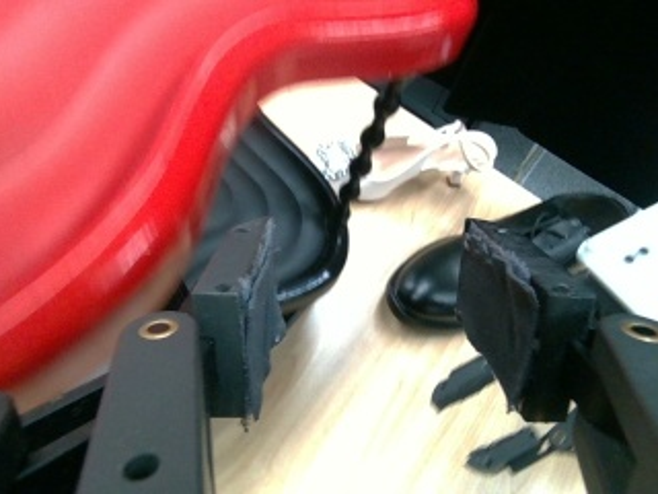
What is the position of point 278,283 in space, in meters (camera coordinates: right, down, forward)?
(-0.036, 0.026, 0.320)

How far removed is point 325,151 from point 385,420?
0.320 meters

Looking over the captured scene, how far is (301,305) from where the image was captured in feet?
1.080

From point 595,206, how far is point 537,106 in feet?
3.356

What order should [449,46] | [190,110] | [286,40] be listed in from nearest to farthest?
[190,110] → [286,40] → [449,46]

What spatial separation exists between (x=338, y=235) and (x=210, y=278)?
0.280 meters

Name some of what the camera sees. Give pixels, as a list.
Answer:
- red shelf (44, 155)

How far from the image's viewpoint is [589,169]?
4.616 feet

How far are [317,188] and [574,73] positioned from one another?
1176 mm

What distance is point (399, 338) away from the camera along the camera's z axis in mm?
443

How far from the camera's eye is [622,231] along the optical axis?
0.212 metres

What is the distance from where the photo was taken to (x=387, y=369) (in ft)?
1.387

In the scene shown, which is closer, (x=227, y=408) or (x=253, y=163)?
(x=227, y=408)

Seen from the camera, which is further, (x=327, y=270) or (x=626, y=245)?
(x=327, y=270)

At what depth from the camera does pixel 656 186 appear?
1328 millimetres

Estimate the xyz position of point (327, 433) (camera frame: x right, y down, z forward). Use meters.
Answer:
(-0.001, 0.159, 0.381)

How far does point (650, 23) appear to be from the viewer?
1074 mm

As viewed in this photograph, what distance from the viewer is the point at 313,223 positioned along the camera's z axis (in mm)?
363
